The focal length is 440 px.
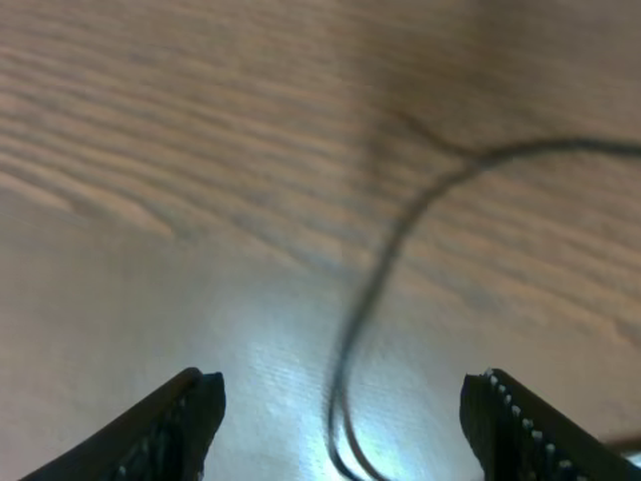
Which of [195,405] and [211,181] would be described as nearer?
[195,405]

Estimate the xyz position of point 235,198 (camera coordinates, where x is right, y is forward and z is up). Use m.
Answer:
(-0.046, 0.240, 0.023)

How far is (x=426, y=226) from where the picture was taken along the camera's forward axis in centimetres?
22.7

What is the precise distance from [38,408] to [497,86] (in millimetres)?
314

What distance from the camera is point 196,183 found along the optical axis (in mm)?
242

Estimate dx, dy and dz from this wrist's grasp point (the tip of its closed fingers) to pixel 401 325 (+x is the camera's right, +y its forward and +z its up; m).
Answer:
(0.039, 0.135, -0.012)

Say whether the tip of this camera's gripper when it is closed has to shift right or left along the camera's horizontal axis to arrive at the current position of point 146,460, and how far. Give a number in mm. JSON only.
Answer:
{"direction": "left", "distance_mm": 32}

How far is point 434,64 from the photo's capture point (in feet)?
0.734

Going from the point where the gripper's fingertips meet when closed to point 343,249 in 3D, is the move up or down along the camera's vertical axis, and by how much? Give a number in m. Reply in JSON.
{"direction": "up", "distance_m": 0.029}

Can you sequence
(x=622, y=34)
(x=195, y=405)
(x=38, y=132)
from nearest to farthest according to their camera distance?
1. (x=195, y=405)
2. (x=622, y=34)
3. (x=38, y=132)

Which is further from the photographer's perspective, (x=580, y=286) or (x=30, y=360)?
(x=30, y=360)

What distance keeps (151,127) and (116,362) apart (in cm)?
13.4

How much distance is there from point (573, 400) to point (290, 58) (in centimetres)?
23.6

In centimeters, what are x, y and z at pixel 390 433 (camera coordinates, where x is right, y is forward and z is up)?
(3.8, 23.3, -10.5)

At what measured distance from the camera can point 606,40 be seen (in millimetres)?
212

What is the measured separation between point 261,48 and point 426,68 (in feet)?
0.293

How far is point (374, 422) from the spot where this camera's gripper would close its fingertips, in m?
0.156

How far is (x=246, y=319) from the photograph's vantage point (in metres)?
0.241

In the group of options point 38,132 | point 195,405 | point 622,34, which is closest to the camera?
point 195,405

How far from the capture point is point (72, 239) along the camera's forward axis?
0.829ft

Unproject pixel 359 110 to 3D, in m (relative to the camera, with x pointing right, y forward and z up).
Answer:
(0.021, 0.230, 0.069)

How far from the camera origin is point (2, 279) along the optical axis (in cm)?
25.9

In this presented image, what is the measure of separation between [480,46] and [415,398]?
190mm

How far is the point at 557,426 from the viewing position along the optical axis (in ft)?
0.216

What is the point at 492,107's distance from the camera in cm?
22.1

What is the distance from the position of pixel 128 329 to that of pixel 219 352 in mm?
54
